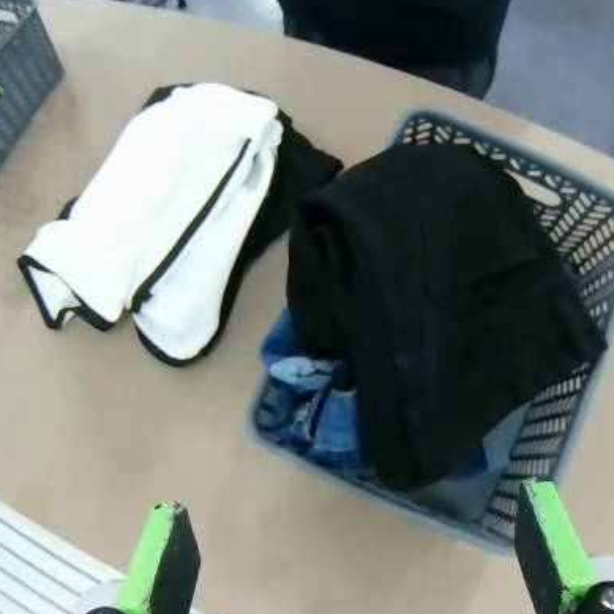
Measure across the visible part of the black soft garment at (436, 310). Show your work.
Physical span: about 20.0 cm
Endpoints: (352, 168), (501, 419)
Span in the image = sqrt((501 - 352)^2 + (419 - 168)^2) = 292 px
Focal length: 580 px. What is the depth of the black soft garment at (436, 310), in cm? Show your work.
Distance = focal length * physical span / span in the image = 580 * 20.0 / 292 = 39.7 cm
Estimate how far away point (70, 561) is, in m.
0.597
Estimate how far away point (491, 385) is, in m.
0.397
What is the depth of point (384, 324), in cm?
32.0
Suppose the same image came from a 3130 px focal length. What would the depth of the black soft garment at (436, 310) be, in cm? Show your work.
Distance = focal length * physical span / span in the image = 3130 * 20.0 / 292 = 214.4 cm
